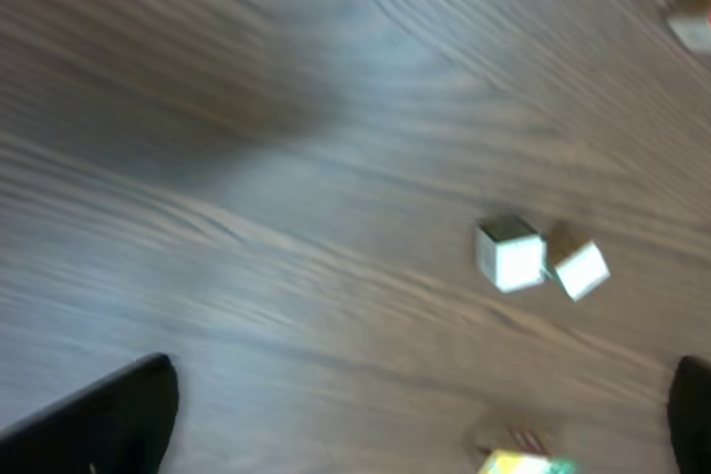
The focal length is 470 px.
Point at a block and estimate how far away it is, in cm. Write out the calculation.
Position in the image: (508, 241)
Edges: (511, 216), (511, 290)
Size in the image = 290 - 216 = 74 px
Physical size ~ 4.7 cm
Distance from the camera = focal length * physical size / size in the image = 470 * 4.7 / 74 = 29.9 cm
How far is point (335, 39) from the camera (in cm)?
22.7
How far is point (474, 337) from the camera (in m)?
0.333
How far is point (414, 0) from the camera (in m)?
0.231
